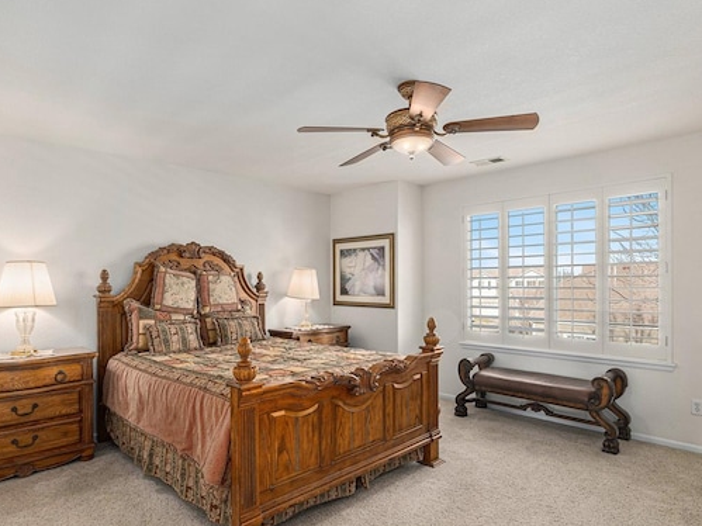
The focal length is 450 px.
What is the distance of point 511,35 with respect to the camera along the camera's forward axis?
227 cm

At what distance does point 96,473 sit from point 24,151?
8.77ft

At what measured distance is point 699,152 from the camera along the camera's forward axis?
3872 millimetres

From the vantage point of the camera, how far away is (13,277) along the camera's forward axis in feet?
10.7

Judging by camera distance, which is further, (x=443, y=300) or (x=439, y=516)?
(x=443, y=300)

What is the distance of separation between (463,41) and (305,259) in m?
3.91

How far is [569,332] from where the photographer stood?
4.52 m

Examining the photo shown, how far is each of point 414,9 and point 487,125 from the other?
80 centimetres

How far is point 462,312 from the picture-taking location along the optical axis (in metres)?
5.34

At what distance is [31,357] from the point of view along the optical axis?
322cm

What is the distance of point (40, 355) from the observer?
130 inches

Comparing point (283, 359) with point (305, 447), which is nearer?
point (305, 447)

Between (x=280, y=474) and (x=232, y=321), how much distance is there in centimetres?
218

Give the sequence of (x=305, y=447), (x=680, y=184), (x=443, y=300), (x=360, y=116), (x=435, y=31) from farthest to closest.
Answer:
1. (x=443, y=300)
2. (x=680, y=184)
3. (x=360, y=116)
4. (x=305, y=447)
5. (x=435, y=31)

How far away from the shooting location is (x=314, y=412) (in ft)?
8.82

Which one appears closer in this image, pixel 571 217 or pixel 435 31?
pixel 435 31

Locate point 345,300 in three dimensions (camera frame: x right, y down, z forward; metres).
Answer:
(-0.08, 0.49, 5.98)

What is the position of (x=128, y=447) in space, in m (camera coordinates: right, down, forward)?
(-1.76, 1.46, 3.47)

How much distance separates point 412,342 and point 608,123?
123 inches

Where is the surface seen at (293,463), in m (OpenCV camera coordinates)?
(-0.33, 1.14, 2.55)

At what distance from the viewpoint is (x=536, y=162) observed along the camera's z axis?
15.5 feet

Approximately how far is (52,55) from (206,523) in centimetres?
273

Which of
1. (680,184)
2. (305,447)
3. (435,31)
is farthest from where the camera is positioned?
(680,184)
